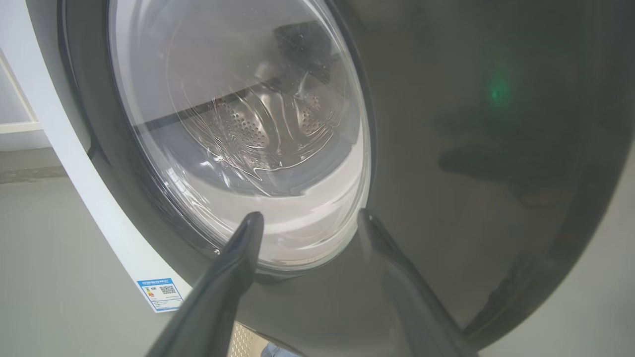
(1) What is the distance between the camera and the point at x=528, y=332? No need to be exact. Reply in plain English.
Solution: Close to 467 millimeters.
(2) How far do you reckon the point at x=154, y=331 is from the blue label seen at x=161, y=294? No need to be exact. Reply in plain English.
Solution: That's roughly 96 millimeters.
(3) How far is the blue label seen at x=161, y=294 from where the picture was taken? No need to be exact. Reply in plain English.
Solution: I'd say 476 millimeters.
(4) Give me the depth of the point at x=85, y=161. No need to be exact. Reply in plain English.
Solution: I'd estimate 324 millimeters.
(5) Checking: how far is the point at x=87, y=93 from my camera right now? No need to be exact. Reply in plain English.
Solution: About 258 millimeters from the camera.
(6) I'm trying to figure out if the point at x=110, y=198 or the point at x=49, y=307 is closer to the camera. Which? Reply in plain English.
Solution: Going with the point at x=110, y=198.
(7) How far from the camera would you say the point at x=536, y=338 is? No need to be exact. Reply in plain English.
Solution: About 457 millimeters from the camera.
